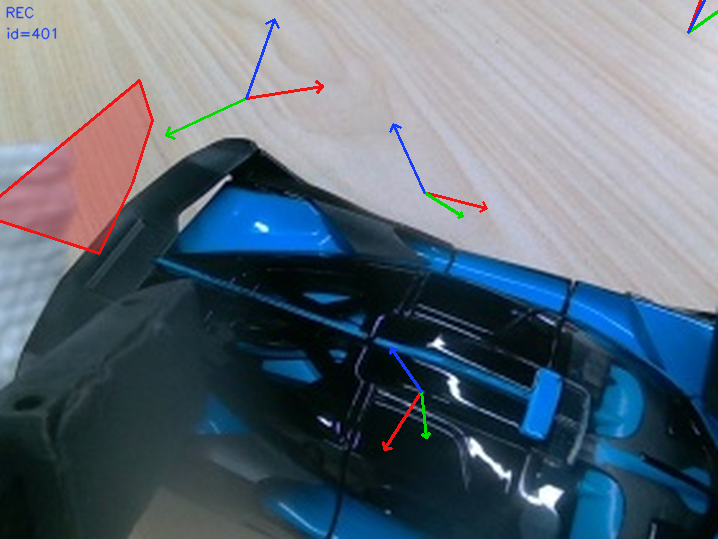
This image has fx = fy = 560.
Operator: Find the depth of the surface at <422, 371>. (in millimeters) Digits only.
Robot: 87
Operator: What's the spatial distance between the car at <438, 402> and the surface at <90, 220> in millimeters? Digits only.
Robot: 121
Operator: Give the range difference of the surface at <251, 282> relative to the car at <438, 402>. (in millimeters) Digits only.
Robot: 22
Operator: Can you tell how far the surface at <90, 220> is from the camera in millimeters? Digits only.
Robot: 161
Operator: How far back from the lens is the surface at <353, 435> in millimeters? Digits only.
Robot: 87
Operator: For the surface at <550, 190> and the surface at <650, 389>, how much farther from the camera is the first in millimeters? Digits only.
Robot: 57
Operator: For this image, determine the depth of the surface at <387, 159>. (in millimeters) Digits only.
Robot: 162
